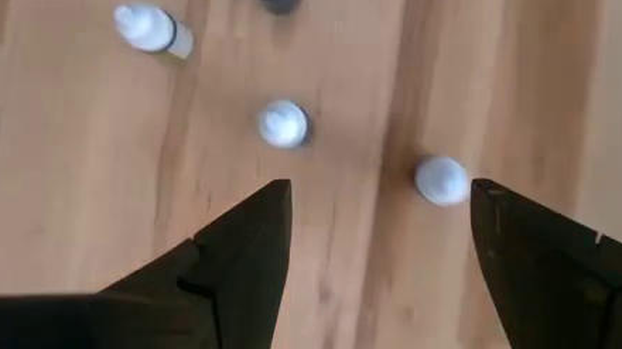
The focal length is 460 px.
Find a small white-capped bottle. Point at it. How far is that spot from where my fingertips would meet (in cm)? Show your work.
Where the fingertips would meet: pixel (384, 197), depth ≈ 10.9 cm
Small white-capped bottle: pixel (151, 31), depth ≈ 17.2 cm
Ahead = object depth - fingertip depth = 17.2 - 10.9 = 6.3 cm
Right of the fingertips ≈ -8.1 cm
Down from the fingertips ≈ -5.2 cm
Distance = √(ahead² + right² + down²) = √(6.3² + (-8.1)² + (-5.2)²) = 11.5 cm
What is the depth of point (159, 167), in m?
0.205
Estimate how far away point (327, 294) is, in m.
0.201
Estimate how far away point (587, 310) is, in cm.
6.4
